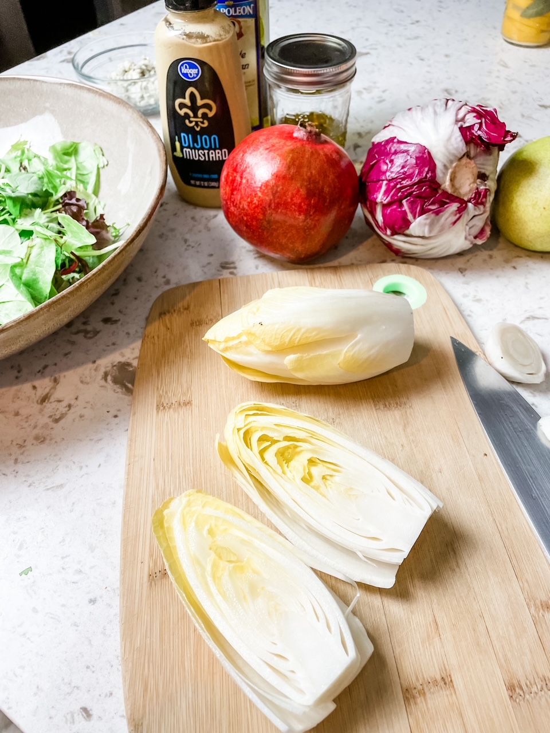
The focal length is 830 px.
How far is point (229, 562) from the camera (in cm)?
45.6
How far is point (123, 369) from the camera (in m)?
0.557
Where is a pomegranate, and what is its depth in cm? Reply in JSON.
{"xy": [289, 191], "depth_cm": 56.1}
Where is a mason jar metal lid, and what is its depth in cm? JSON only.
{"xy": [309, 60], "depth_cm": 61.5}
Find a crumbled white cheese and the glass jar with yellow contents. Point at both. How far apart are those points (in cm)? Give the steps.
Crumbled white cheese: pixel (137, 83), depth ≈ 75.1 cm
Glass jar with yellow contents: pixel (311, 81), depth ≈ 60.5 cm
Gap across the image ≈ 15.9 cm
Depth gap = 75.1 - 60.5 = 14.6 cm
Straight-line distance = √(gap across the image² + depth gap²) = √(15.9² + 14.6²) = 21.6 cm
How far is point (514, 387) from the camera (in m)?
0.528
